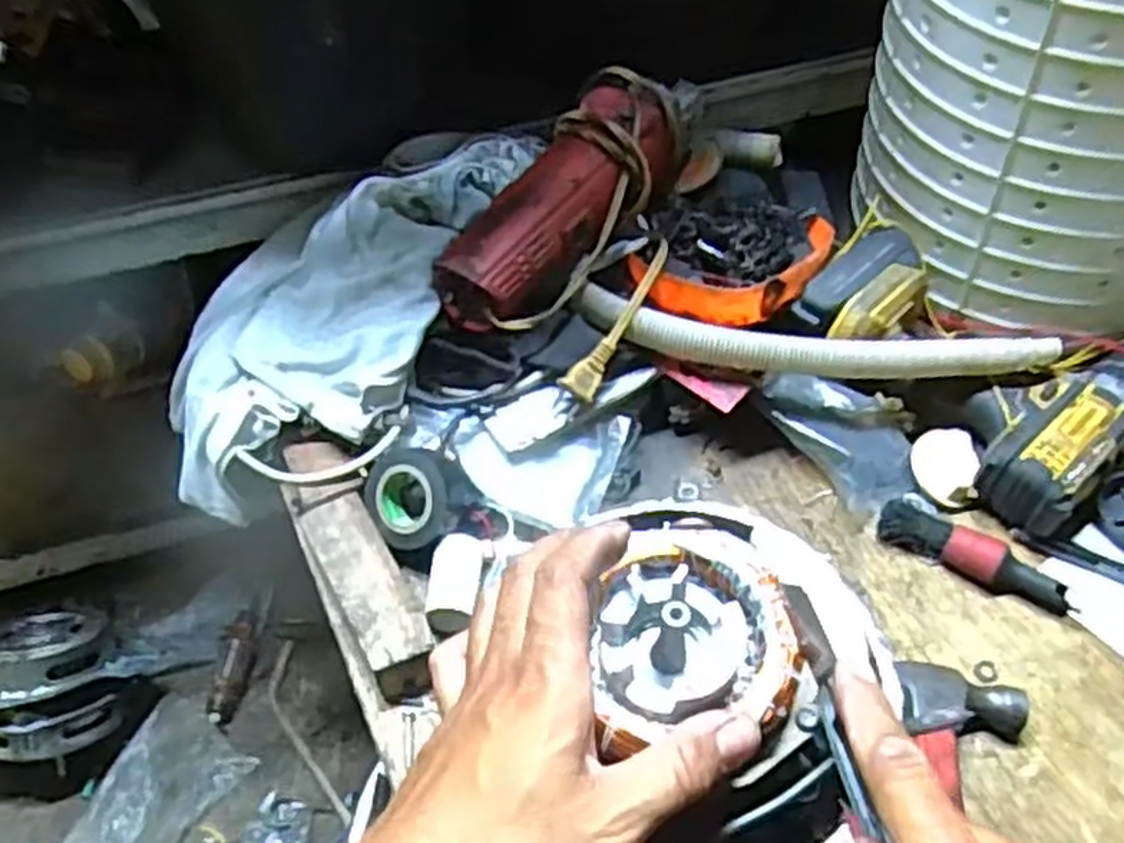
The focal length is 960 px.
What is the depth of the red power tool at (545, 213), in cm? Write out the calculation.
Edge pixels: (671, 90), (464, 329)
True size across the view ~ 21.4 cm
Size in the image = sqrt((671 - 464)**2 + (329 - 90)**2) = 316 px
Distance = focal length * true size / size in the image = 960 * 21.4 / 316 = 65.0 cm
